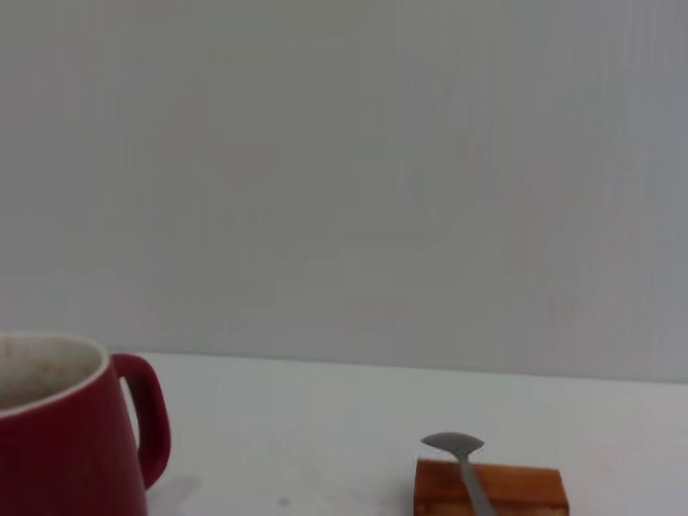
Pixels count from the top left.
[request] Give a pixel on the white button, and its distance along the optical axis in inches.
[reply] Can't see any white button.
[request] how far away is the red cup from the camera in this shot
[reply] Roughly 7.5 inches.
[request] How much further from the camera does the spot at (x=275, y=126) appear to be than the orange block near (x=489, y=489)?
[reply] Roughly 5.7 inches.
